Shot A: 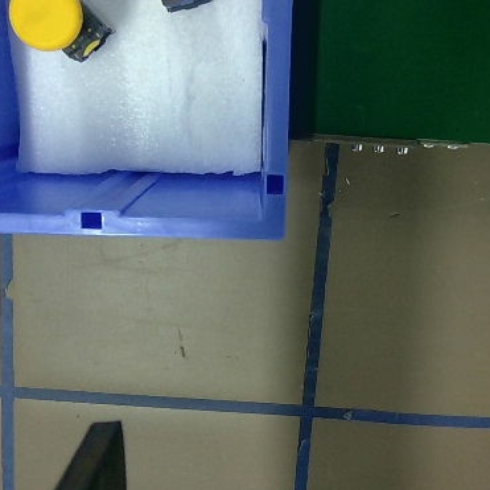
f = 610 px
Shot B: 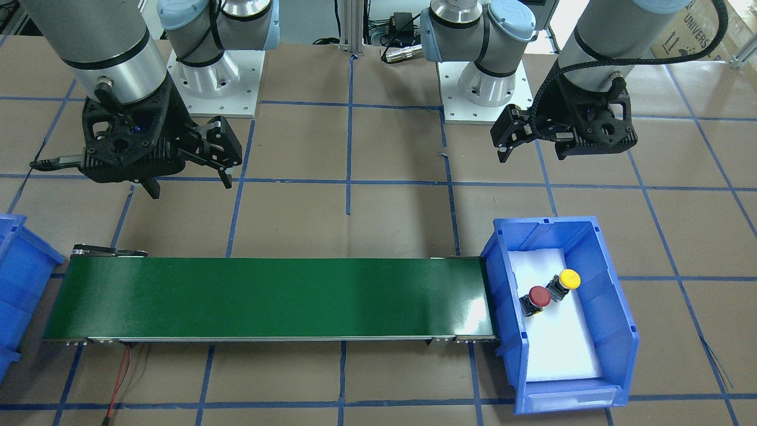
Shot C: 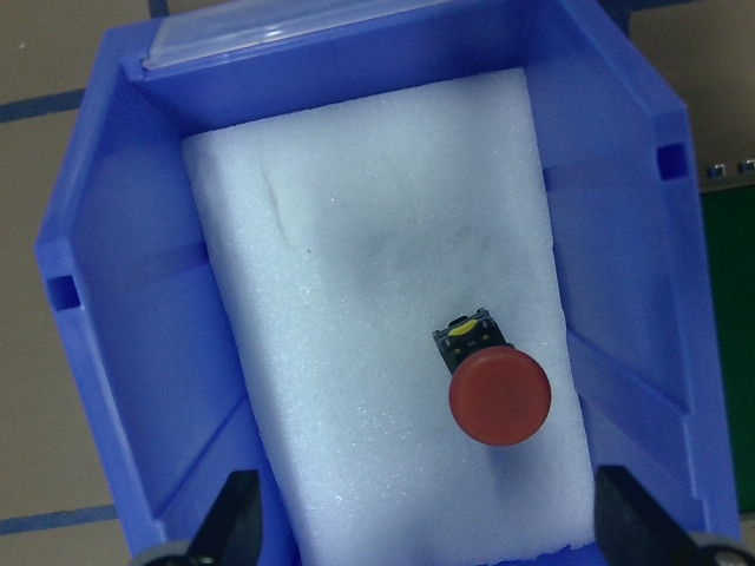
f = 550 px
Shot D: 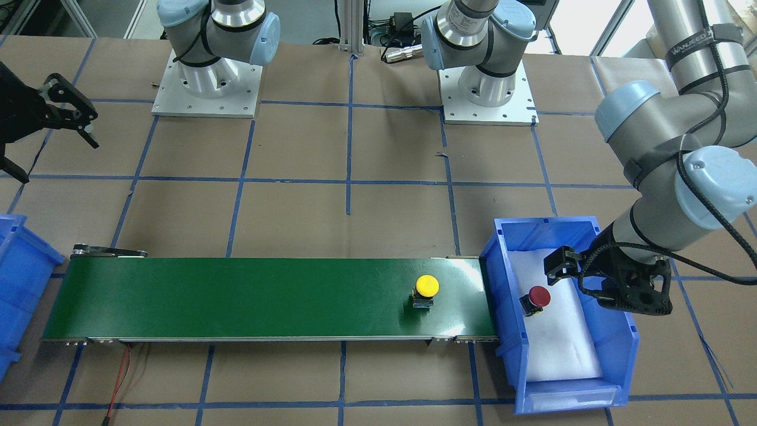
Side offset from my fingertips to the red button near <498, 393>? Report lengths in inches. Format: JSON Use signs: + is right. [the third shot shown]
{"right_in": 1.2}
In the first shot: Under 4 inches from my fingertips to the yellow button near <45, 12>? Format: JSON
{"value": false}
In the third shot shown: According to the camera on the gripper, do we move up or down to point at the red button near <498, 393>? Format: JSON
{"value": "up"}
